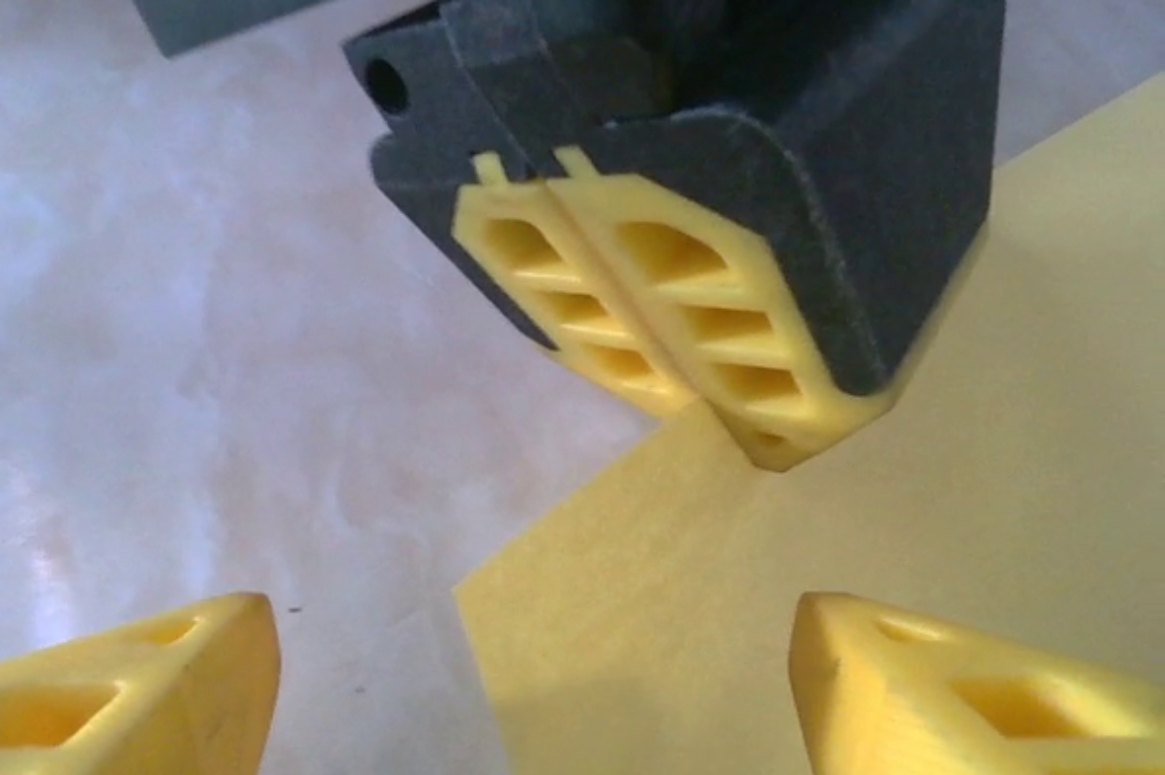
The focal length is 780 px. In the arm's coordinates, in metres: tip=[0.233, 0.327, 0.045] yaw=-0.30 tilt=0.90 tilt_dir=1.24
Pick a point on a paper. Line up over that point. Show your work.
Paper: at (770, 649)
Going straight down, the gripper lands at: (528, 651)
Gap right in the picture ≈ 0.040 m
Gap up in the picture ≈ 0.001 m
Picture right, in the arm's axes = (cos(yaw), sin(yaw)) = (cos(-0.30), sin(-0.30)) = (0.955, -0.296)
Picture up, in the arm's axes = (-sin(yaw), cos(yaw)) = (0.296, 0.955)
Move = gap right · picture right + gap up · picture up = 0.040 · (0.955, -0.296) + 0.001 · (0.296, 0.955) = (0.038, -0.011) m
Goal = tip + move = (0.233, 0.327) + (0.038, -0.011) = (0.271, 0.316) m
Distance to move = √(0.038² + (-0.011)²) = 0.040 m
Already lined up (within 0.02 m)? 0.040 ≥ 0.02, so no
